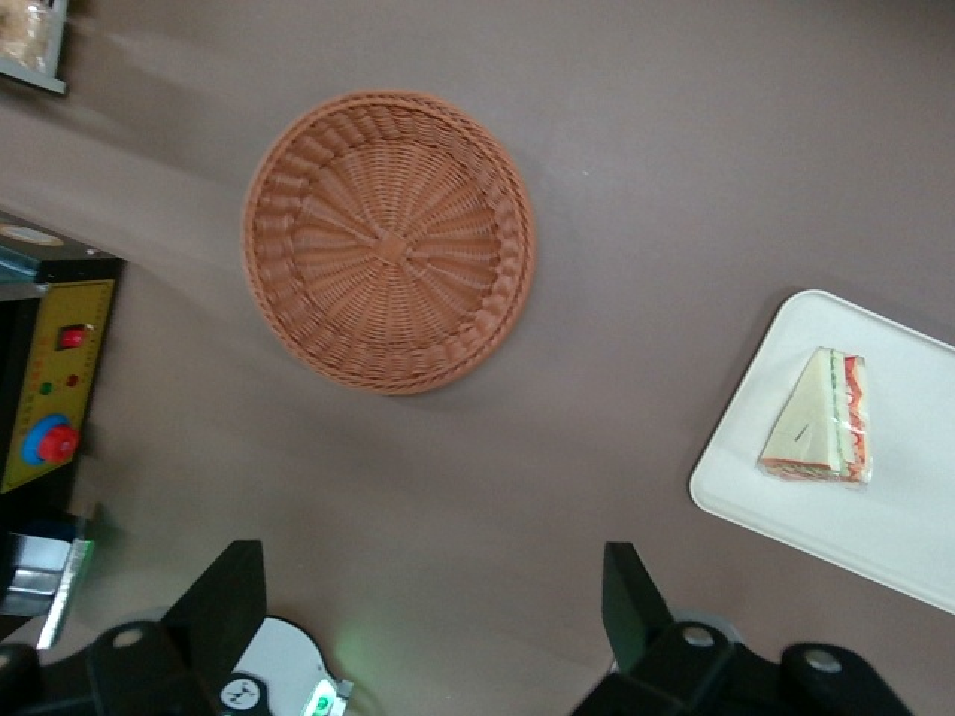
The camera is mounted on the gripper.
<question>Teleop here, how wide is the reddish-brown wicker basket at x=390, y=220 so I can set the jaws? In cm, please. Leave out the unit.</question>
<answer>28.9</answer>
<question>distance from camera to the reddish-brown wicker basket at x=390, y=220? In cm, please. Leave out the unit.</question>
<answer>60.3</answer>
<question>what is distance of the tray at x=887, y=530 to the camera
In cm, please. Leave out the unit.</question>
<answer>63.9</answer>
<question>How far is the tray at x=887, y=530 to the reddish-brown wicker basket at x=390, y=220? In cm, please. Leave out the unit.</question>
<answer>64.1</answer>
